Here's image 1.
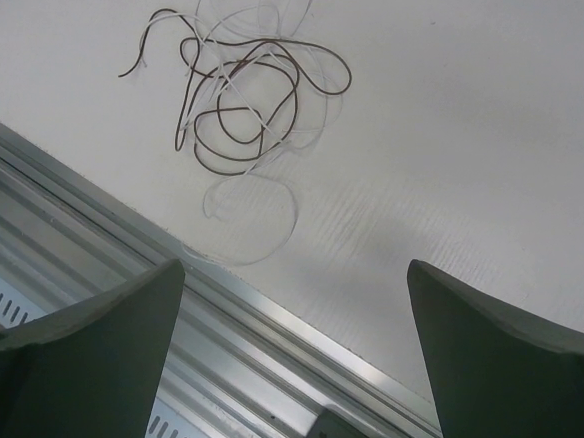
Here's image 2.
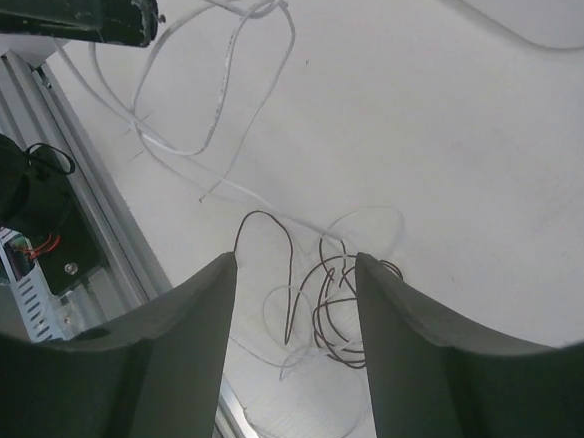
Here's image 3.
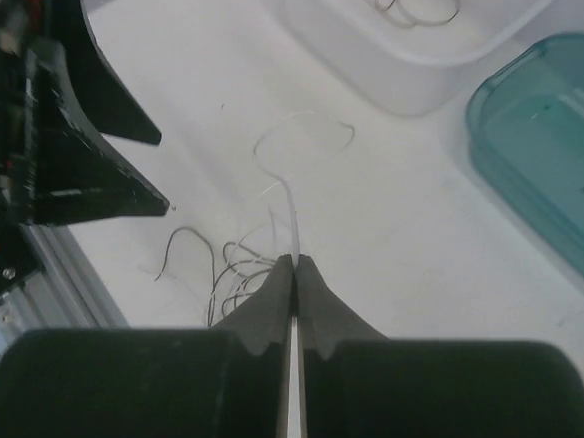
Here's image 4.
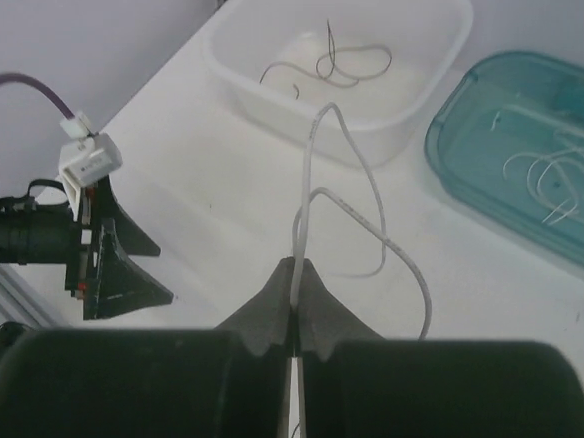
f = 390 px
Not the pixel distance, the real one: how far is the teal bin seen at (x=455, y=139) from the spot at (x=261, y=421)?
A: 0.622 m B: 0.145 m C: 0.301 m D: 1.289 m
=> A: 0.622 m
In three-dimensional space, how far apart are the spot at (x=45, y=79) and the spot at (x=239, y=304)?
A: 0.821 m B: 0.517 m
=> B: 0.517 m
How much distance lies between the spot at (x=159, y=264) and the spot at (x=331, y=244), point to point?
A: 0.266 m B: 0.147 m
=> A: 0.266 m
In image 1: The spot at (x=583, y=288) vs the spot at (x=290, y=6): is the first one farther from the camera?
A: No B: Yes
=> A: No
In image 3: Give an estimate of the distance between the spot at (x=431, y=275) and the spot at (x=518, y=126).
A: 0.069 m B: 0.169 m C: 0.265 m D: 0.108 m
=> C: 0.265 m
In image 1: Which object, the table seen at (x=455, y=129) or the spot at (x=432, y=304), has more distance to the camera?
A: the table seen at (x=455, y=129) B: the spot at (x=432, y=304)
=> A: the table seen at (x=455, y=129)
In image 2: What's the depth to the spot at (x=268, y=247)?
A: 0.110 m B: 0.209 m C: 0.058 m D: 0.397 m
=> D: 0.397 m
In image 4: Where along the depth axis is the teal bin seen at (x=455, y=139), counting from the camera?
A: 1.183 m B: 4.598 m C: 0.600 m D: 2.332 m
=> C: 0.600 m
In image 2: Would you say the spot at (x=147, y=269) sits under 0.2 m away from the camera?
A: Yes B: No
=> B: No
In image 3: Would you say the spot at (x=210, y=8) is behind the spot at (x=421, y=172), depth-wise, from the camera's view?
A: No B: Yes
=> B: Yes
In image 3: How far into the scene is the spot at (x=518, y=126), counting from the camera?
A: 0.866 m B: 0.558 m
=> B: 0.558 m
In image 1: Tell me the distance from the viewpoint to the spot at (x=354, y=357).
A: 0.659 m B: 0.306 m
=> B: 0.306 m
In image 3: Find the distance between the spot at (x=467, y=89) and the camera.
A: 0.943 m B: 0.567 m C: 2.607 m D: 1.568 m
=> B: 0.567 m
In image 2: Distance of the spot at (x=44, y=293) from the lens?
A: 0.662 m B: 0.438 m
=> B: 0.438 m
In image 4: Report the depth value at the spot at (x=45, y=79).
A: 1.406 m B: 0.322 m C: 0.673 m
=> C: 0.673 m
